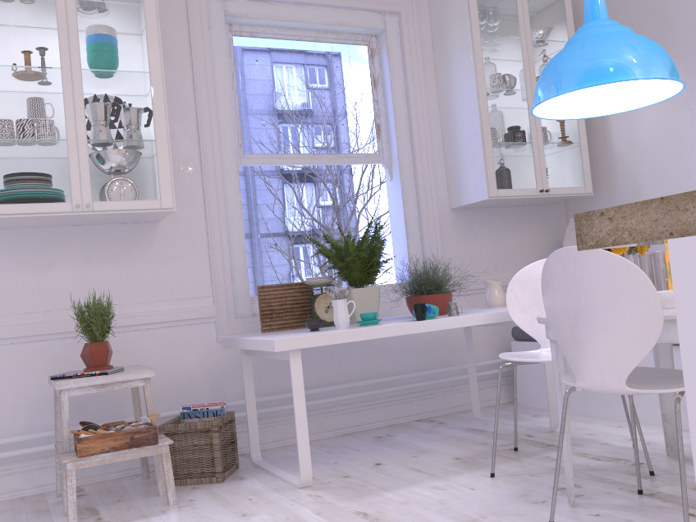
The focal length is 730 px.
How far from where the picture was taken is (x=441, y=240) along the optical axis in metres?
4.47

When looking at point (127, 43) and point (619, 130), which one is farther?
point (619, 130)

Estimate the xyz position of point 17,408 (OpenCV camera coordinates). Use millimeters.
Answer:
(-1535, 685, 3396)

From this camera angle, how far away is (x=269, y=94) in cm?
424

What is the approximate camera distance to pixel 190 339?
377 centimetres

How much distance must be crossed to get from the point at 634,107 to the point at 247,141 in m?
2.11

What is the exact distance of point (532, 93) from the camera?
4.40 meters

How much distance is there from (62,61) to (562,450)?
2621 mm

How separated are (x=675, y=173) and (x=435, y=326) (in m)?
1.91

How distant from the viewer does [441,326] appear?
325 cm

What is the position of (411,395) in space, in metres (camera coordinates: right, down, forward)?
(0.38, 0.79, 4.31)

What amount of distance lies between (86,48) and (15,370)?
4.99ft

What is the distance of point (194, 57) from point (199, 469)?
2.12 m

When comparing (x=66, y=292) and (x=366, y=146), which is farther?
(x=366, y=146)

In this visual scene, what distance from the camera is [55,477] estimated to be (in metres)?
3.42

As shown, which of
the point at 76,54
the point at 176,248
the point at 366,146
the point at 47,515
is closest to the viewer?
the point at 47,515

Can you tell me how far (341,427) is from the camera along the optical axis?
4063mm

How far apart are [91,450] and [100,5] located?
6.45 feet

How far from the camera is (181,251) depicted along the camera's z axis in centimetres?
379

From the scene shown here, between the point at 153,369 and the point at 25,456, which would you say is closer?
the point at 153,369

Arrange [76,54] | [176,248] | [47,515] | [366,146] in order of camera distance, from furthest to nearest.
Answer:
[366,146] > [176,248] > [76,54] > [47,515]

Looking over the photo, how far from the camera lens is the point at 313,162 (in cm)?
431

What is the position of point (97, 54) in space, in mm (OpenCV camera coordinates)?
(-1133, -933, 3297)
